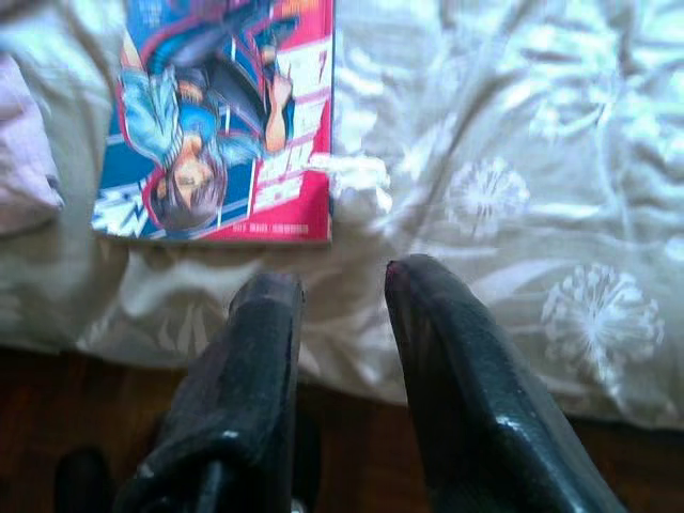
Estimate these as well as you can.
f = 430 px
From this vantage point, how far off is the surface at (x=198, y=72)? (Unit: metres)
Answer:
The surface at (x=198, y=72) sits about 0.30m away.
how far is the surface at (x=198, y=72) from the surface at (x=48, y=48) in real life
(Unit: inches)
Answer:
~4in
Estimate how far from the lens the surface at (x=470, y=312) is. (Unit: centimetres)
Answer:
The surface at (x=470, y=312) sits about 7cm away.
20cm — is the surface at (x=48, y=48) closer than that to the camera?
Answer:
no
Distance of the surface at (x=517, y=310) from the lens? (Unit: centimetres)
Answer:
Depth: 29cm.
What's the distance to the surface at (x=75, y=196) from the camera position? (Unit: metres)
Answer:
I'd say 0.29m.
